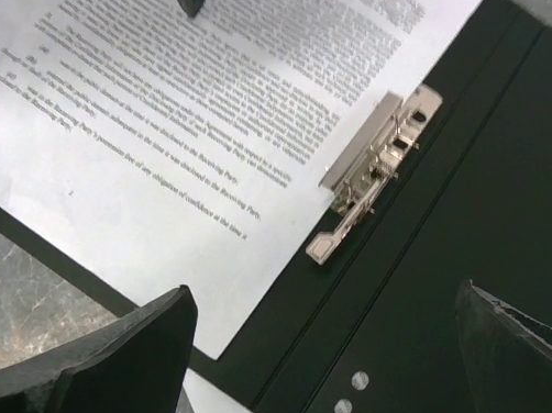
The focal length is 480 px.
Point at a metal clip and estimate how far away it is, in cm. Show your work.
Position in the image: (362, 170)
Endpoints: (342, 154), (386, 184)
Apparent size = sqrt((386 - 342)^2 + (184 - 154)^2) = 53 px
True size: about 2.9 cm
Depth = focal length * true size / apparent size = 480 * 2.9 / 53 = 26.3 cm
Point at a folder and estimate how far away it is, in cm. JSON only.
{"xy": [550, 183], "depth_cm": 27.4}
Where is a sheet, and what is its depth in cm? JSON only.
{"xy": [148, 126], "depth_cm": 24.5}
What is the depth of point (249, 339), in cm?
22.0
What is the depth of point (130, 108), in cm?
24.6
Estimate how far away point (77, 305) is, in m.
0.213
